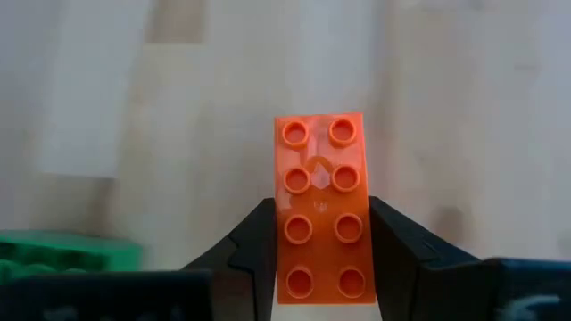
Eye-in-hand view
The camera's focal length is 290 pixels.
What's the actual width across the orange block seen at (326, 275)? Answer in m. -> It measures about 0.030 meters.
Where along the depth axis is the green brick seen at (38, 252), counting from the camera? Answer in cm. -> 11.4 centimeters.
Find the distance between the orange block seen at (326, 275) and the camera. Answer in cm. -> 9.2 centimeters, roughly.
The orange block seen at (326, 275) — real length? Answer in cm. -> I'd say 6.2 centimeters.
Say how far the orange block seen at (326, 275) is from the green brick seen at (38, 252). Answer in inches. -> 4.5 inches or so.
